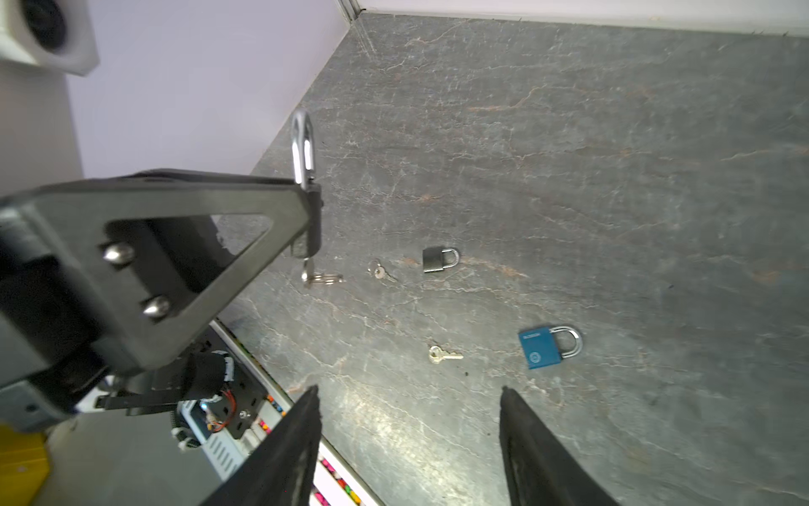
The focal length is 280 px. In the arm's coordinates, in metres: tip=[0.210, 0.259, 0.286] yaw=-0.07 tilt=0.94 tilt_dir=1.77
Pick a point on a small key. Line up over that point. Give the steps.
Small key: at (436, 353)
Where the gripper would land: (487, 386)
Offset right in the picture ≈ -0.059 m
Offset up in the picture ≈ 0.035 m
Picture right, in the arm's axes = (cos(yaw), sin(yaw)) = (cos(-0.07), sin(-0.07)) = (0.998, -0.070)
Picture up, in the arm's axes = (-sin(yaw), cos(yaw)) = (0.070, 0.998)
Move = offset right × picture right + offset up × picture up = -0.059 × (0.998, -0.070) + 0.035 × (0.070, 0.998) = (-0.056, 0.039) m
Goal = tip + move = (0.210, 0.259) + (-0.056, 0.039) = (0.154, 0.298) m
Distance to move = √((-0.056)² + 0.039²) = 0.068 m
Lined up to begin with (within 0.02 m)? 0.068 ≥ 0.02, so no
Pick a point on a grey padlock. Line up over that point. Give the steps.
Grey padlock: at (434, 254)
Where the gripper would land: (487, 386)
Offset right in the picture ≈ -0.053 m
Offset up in the picture ≈ 0.159 m
Picture right, in the arm's axes = (cos(yaw), sin(yaw)) = (cos(-0.07), sin(-0.07)) = (0.998, -0.070)
Picture up, in the arm's axes = (-sin(yaw), cos(yaw)) = (0.070, 0.998)
Move = offset right × picture right + offset up × picture up = -0.053 × (0.998, -0.070) + 0.159 × (0.070, 0.998) = (-0.042, 0.162) m
Goal = tip + move = (0.210, 0.259) + (-0.042, 0.162) = (0.168, 0.421) m
Distance to move = √((-0.042)² + 0.162²) = 0.167 m
Lined up to begin with (within 0.02 m)? 0.167 ≥ 0.02, so no
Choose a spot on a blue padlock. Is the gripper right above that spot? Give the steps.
Blue padlock: at (540, 348)
Where the gripper would land: (487, 386)
Offset right in the picture ≈ 0.064 m
Offset up in the picture ≈ 0.036 m
Picture right, in the arm's axes = (cos(yaw), sin(yaw)) = (cos(-0.07), sin(-0.07)) = (0.998, -0.070)
Picture up, in the arm's axes = (-sin(yaw), cos(yaw)) = (0.070, 0.998)
Move = offset right × picture right + offset up × picture up = 0.064 × (0.998, -0.070) + 0.036 × (0.070, 0.998) = (0.066, 0.031) m
Goal = tip + move = (0.210, 0.259) + (0.066, 0.031) = (0.276, 0.290) m
Distance to move = √(0.066² + 0.031²) = 0.073 m
Lined up (within 0.02 m)? 0.073 ≥ 0.02, so no
